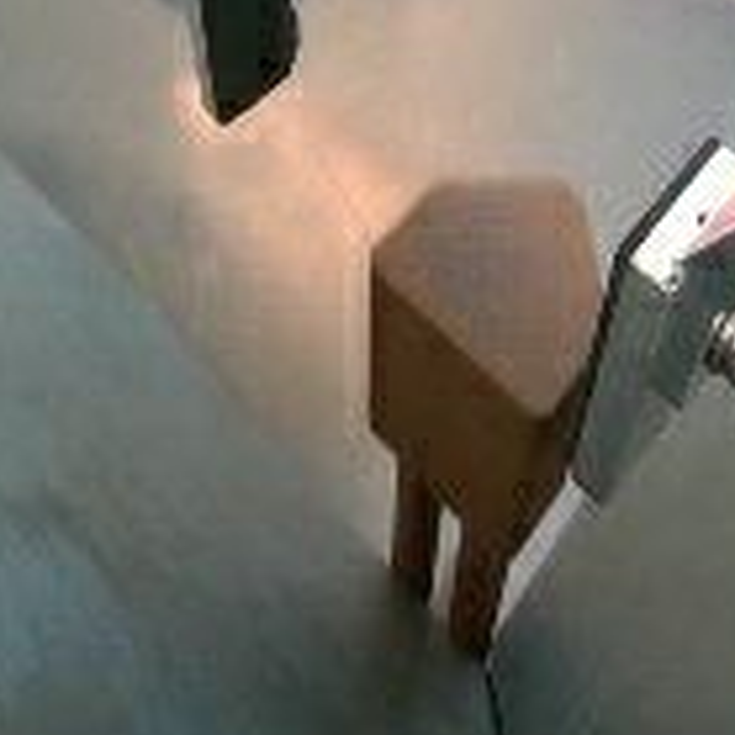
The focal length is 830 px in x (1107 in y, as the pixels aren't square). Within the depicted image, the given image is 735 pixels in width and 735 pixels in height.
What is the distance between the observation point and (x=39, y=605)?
0.140 m

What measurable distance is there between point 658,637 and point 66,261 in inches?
7.30

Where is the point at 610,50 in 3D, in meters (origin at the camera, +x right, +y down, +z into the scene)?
(0.099, -0.097, 0.336)

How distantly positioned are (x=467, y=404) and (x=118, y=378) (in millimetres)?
108

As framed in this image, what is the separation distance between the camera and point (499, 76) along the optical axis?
0.328 meters

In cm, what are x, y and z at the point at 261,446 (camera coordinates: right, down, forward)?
(-3.0, 1.7, 23.1)

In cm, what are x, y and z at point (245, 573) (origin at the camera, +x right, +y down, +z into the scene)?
(-2.7, 3.4, 18.1)

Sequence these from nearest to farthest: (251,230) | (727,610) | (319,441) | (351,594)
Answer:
1. (727,610)
2. (351,594)
3. (319,441)
4. (251,230)

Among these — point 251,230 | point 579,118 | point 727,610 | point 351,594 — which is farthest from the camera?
point 579,118

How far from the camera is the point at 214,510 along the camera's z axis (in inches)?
7.60

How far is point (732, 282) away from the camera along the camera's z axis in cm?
10.0

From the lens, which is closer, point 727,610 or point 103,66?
point 727,610

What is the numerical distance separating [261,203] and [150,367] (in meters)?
0.084

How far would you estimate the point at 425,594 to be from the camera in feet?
0.724

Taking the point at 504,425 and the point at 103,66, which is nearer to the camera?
the point at 504,425

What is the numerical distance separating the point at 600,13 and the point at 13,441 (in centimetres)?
27.5

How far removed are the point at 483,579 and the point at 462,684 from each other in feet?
0.066

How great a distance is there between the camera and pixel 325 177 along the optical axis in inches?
11.95

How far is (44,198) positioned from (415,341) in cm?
18.2

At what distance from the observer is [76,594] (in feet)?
0.482

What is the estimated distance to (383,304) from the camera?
0.495ft

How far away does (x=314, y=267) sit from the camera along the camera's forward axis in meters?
0.283

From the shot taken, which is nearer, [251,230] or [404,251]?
[404,251]
